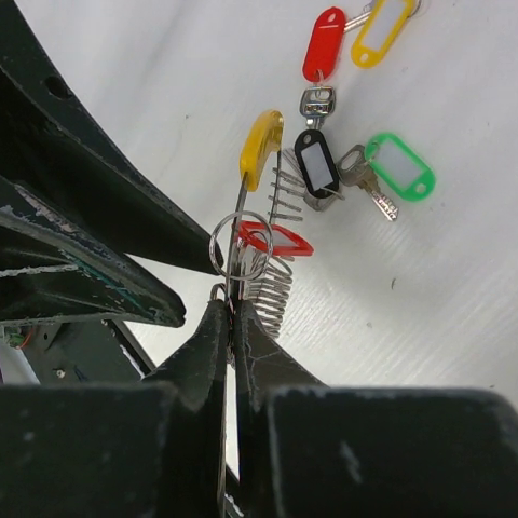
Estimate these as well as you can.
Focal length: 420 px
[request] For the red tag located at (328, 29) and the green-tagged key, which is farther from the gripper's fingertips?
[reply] The red tag
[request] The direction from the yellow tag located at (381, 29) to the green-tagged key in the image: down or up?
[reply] Down
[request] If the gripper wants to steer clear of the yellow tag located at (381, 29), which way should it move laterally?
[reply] Left
